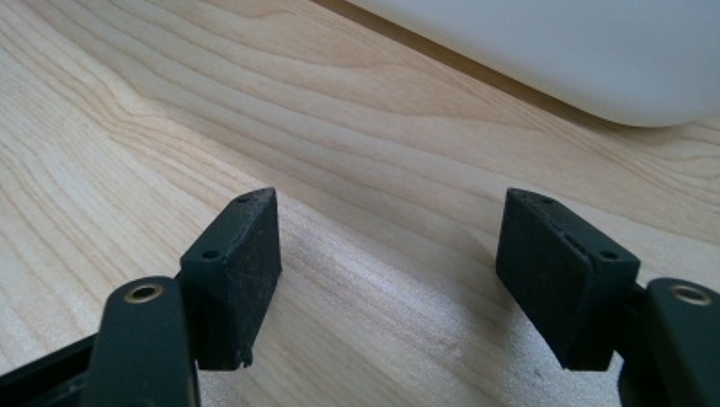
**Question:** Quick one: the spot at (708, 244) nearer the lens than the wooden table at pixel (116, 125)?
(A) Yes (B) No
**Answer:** (A)

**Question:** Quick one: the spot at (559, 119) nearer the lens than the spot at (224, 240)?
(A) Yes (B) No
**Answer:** (B)

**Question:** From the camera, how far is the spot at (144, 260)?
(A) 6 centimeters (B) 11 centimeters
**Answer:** (B)

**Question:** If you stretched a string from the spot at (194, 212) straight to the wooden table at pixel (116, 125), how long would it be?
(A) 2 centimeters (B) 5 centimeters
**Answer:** (B)

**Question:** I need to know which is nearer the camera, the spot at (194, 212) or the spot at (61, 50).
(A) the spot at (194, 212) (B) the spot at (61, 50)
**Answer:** (A)

